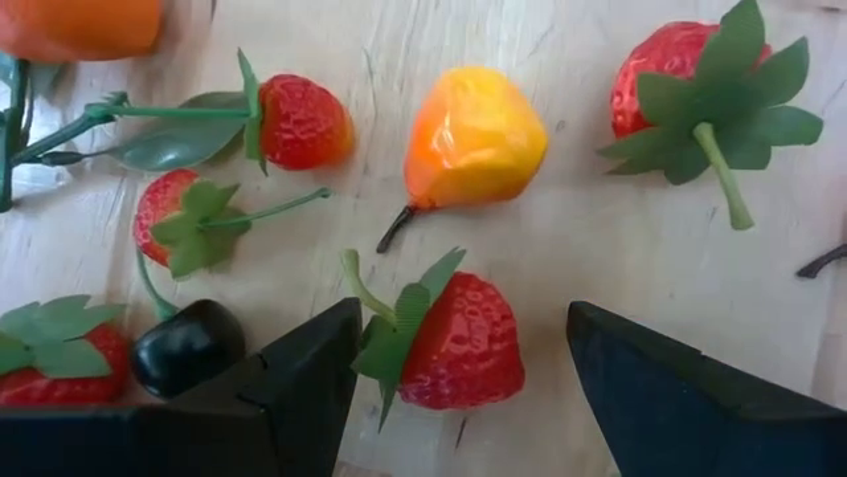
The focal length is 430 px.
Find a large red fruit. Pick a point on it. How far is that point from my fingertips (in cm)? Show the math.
Where the fingertips would meet: pixel (467, 317), depth: about 11.0 cm
Large red fruit: pixel (463, 369), depth: about 8.7 cm
Ahead = object depth - fingertip depth = 8.7 - 11.0 = -2.3 cm
Right of the fingertips: about -0.3 cm
Down from the fingertips: about 0.7 cm
Straight-line distance = sqrt(ahead^2 + right^2 + down^2) = sqrt((-2.3)^2 + (-0.3)^2 + 0.7^2) = 2.4 cm
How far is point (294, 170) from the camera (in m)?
0.108
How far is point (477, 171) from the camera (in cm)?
9.0
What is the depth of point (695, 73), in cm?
8.2
